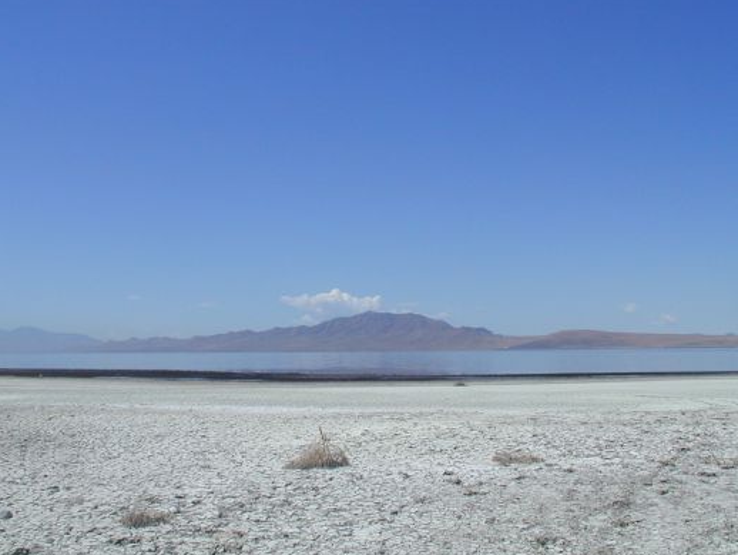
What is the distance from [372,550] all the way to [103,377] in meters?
50.1

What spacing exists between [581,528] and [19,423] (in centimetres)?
1689

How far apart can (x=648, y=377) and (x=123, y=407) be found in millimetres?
42078

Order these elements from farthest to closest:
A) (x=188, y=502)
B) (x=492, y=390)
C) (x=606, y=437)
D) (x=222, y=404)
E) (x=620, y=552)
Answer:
(x=492, y=390) > (x=222, y=404) > (x=606, y=437) > (x=188, y=502) > (x=620, y=552)

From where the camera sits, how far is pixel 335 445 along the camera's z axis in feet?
50.7

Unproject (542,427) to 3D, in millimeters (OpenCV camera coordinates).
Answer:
(4236, 3668, 18633)

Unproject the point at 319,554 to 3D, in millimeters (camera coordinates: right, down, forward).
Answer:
(-515, 2903, 7995)

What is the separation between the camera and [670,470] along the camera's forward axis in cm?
1241

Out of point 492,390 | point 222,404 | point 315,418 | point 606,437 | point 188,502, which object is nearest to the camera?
point 188,502

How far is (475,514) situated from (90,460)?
810cm

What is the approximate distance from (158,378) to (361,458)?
42.2 metres

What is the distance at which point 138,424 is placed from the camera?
68.5ft

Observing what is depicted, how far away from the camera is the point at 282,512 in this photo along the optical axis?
32.0 feet

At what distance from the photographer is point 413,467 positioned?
42.8 ft

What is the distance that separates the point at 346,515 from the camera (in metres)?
9.61

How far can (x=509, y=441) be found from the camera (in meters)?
16.1

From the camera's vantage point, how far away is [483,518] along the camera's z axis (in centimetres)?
939

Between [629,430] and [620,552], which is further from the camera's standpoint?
[629,430]

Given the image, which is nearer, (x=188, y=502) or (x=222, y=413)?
(x=188, y=502)

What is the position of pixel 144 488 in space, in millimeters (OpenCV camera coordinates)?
(-3341, 3146, 11404)

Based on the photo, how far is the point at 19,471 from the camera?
1294 centimetres

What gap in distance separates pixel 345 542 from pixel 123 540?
2.46 m

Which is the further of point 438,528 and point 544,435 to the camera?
point 544,435
